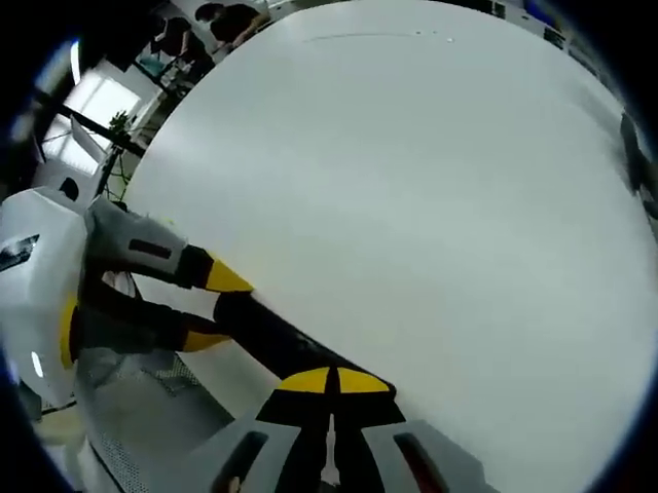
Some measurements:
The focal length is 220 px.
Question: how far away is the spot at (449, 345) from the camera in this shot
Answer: I'd say 11.5 centimeters.

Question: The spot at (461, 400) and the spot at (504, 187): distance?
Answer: I'd say 15.6 centimeters.

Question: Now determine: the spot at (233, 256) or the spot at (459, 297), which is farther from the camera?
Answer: It's the spot at (233, 256).

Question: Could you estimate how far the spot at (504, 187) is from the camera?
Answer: Looks like 11.8 centimeters.

